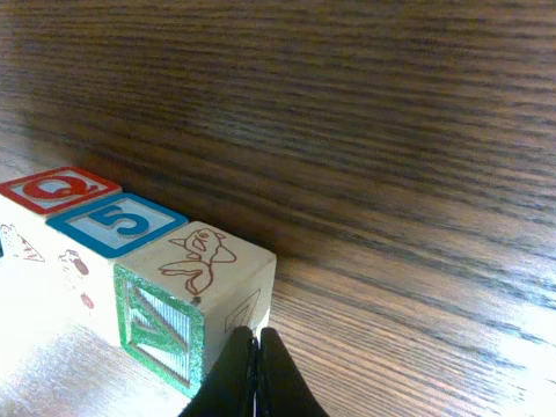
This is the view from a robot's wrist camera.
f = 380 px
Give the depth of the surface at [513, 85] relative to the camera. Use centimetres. 7.3 cm
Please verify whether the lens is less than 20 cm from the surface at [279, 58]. yes
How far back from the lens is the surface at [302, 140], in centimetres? 9.5 cm
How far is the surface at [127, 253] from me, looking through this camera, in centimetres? 9.5 cm
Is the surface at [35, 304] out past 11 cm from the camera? yes
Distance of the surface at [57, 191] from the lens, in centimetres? 11.8 cm
